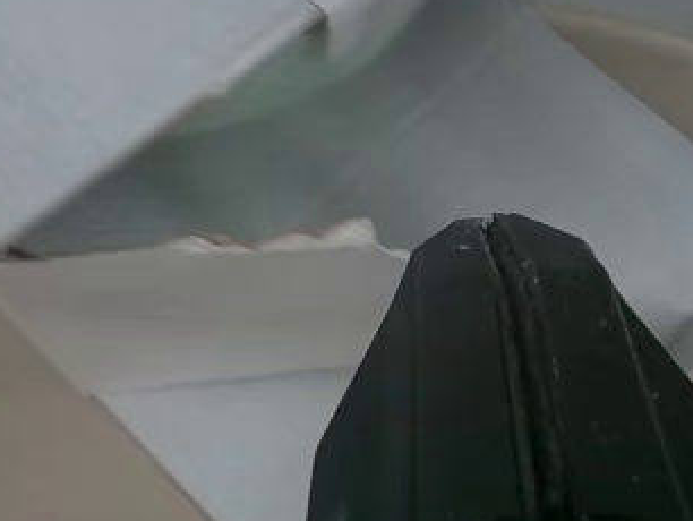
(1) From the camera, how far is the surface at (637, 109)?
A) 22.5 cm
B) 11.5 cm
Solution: A
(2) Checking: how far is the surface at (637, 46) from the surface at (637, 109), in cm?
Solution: 2.1 cm.
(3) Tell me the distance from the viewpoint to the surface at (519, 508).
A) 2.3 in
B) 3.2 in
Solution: A
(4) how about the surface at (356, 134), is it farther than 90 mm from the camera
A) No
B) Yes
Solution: B
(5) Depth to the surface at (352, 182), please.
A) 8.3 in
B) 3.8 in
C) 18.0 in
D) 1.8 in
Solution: A
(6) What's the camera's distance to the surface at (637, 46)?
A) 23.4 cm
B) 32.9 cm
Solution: A
